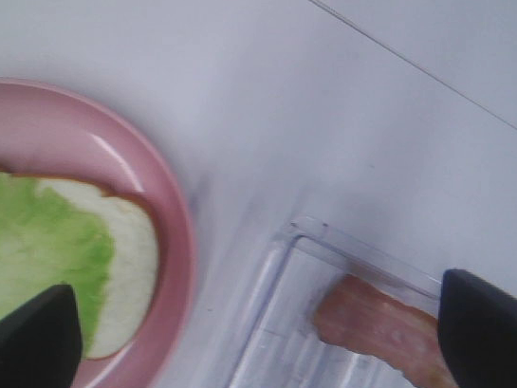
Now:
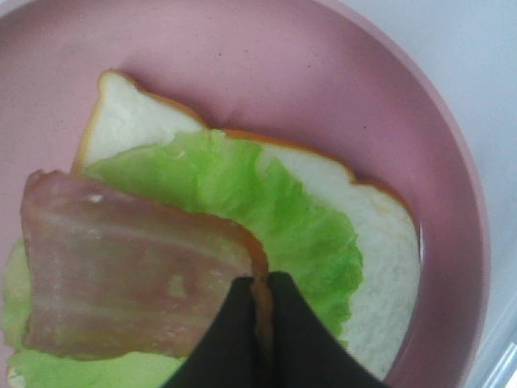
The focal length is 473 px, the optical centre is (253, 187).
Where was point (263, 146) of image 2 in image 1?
[39, 179]
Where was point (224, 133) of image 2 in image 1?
[10, 174]
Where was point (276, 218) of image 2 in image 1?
[50, 222]
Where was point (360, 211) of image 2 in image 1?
[110, 213]
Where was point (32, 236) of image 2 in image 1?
out of view
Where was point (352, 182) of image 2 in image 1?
[103, 196]
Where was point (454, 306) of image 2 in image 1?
[186, 268]
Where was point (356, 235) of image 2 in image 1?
[108, 228]
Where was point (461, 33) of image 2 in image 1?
[179, 101]
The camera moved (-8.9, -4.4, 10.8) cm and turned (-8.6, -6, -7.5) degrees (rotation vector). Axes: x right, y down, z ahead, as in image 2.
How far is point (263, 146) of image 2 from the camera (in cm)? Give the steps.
Same point in image 1: (39, 179)
Lens distortion: small
Without the rotation = (39, 179) rotated by (8.6, 6, 7.5) degrees = (100, 85)
Parallax in x = 100 − 263 = -163 px
Pixels from centre = 100 − 253 = -153 px
Depth = (focal length × move right − pixels from centre × move ahead) ÷ parallax = (473 × (-8.9) − (-153) × 10.8) ÷ (-163) = (-4209.7 − (-1652.4)) ÷ (-163) = -2557.3 ÷ (-163) = 15.7 cm
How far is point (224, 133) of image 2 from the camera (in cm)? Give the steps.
Same point in image 1: (10, 174)
Lens distortion: small
Without the rotation = (10, 174) rotated by (8.6, 6, 7.5) degrees = (74, 77)
Parallax in x = 74 − 224 = -150 px
Pixels from centre = 74 − 253 = -179 px
Depth = (focal length × move right − pixels from centre × move ahead) ÷ parallax = (473 × (-8.9) − (-179) × 10.8) ÷ (-150) = (-4209.7 − (-1933.2)) ÷ (-150) = -2276.5 ÷ (-150) = 15.2 cm
